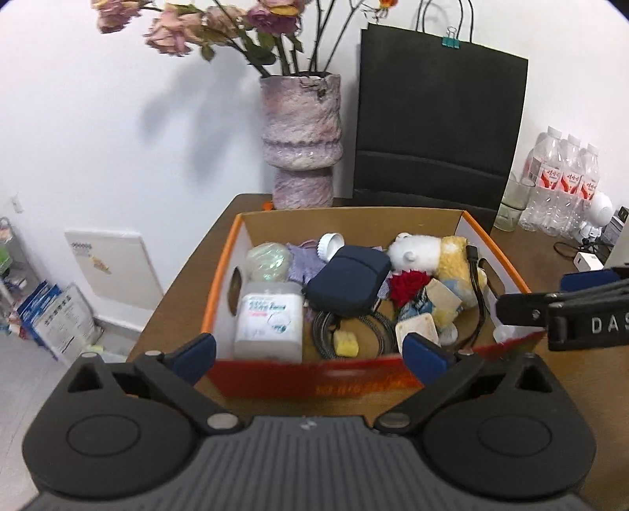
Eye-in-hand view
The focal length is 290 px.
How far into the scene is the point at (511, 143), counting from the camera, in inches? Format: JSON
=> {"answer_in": 13.3}
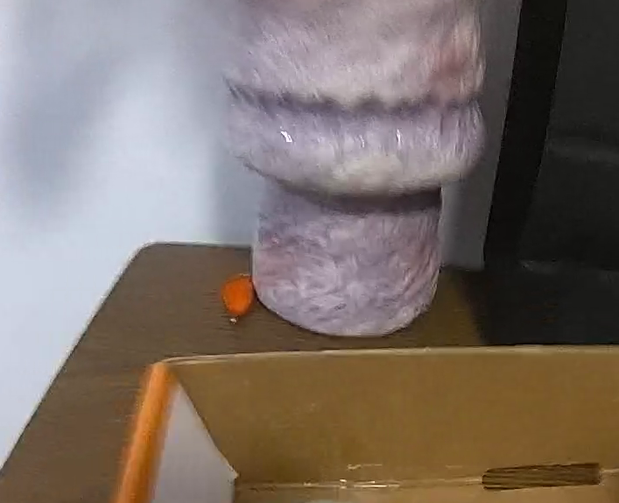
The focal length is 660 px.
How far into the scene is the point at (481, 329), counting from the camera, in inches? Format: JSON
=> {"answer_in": 14.2}
